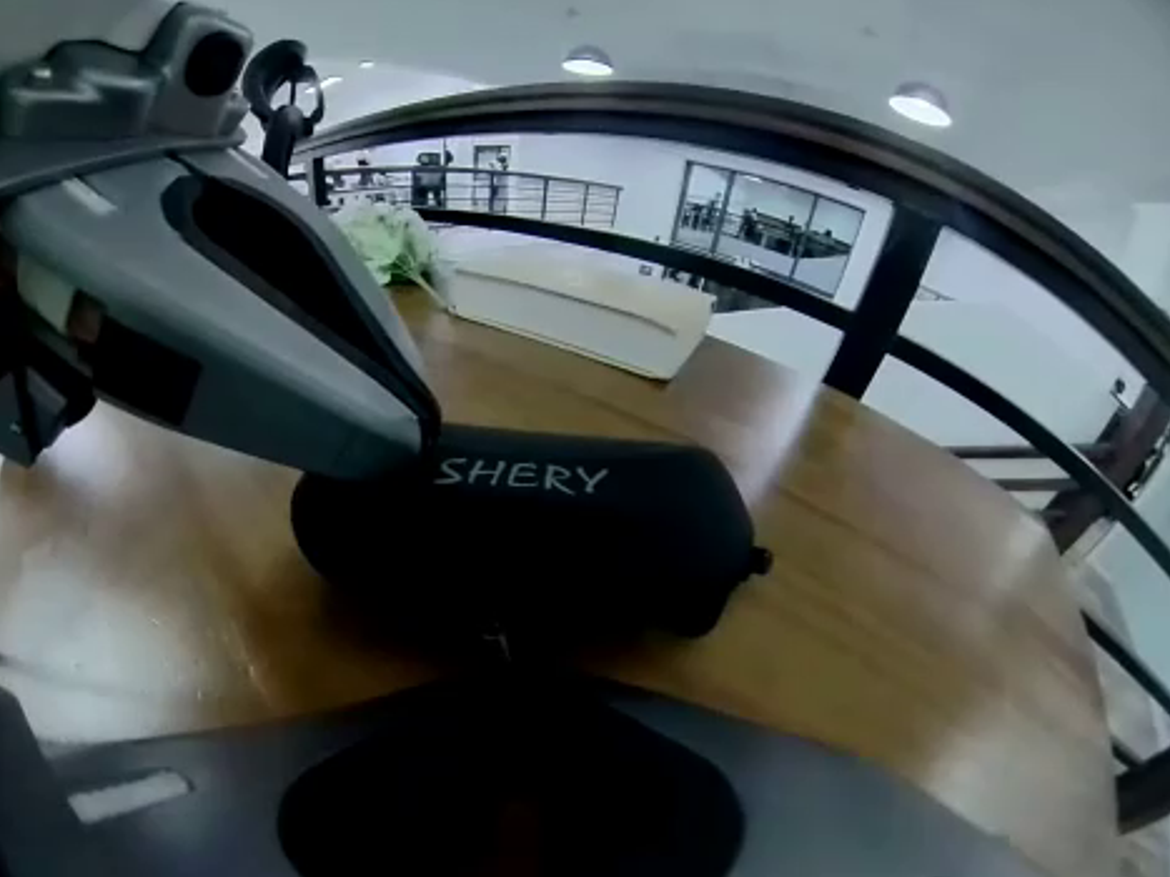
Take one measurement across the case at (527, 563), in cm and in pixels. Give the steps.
True span ≈ 6.4 cm
Edge pixels: (521, 636), (538, 433)
Span in the image = √((538 − 521)² + (636 − 433)²) = 204 px
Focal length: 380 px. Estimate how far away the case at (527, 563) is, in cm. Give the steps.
Depth = focal length × true span ÷ span in the image = 380 × 6.4 ÷ 204 = 11.9 cm
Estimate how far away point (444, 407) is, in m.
0.229
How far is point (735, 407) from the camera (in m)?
0.261
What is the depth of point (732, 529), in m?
0.114
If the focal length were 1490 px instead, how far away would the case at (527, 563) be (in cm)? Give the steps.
Depth = focal length × true span ÷ span in the image = 1490 × 6.4 ÷ 204 = 46.7 cm
